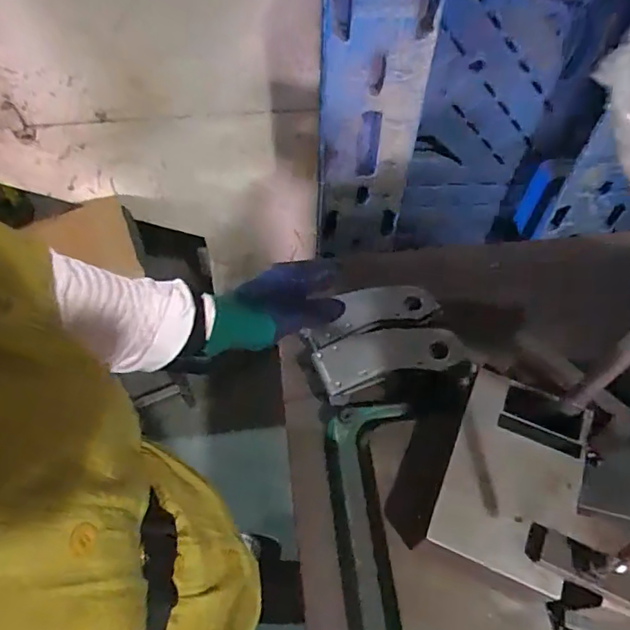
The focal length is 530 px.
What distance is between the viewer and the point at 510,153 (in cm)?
99.0

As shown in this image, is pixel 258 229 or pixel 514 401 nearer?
pixel 514 401

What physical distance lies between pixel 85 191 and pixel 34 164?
0.104 m

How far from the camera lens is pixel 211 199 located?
1.107 meters

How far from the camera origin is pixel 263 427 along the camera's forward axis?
1374 millimetres

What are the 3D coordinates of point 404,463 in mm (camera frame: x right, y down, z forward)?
(98, 164, 580)

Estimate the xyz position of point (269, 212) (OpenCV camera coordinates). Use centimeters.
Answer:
(-10.3, -23.0, 118.1)

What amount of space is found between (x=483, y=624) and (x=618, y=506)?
17.5cm

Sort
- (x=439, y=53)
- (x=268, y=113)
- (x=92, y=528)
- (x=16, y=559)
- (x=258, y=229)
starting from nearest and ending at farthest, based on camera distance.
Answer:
(x=16, y=559) → (x=92, y=528) → (x=439, y=53) → (x=268, y=113) → (x=258, y=229)

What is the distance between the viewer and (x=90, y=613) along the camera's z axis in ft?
0.749

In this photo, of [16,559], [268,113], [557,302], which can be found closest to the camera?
[16,559]

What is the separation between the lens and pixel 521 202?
1.064 m

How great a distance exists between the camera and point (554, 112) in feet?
2.982

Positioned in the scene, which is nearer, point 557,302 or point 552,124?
point 557,302

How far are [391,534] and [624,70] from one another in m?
0.495

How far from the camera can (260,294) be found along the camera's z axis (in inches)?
22.36

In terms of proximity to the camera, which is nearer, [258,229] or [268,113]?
[268,113]

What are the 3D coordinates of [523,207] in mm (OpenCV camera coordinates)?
(425, -218, 1072)

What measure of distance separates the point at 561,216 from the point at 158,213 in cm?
81.1

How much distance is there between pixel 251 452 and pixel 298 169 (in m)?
0.735

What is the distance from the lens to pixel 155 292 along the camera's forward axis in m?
0.507

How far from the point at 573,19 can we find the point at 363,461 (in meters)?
0.734

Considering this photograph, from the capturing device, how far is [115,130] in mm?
939
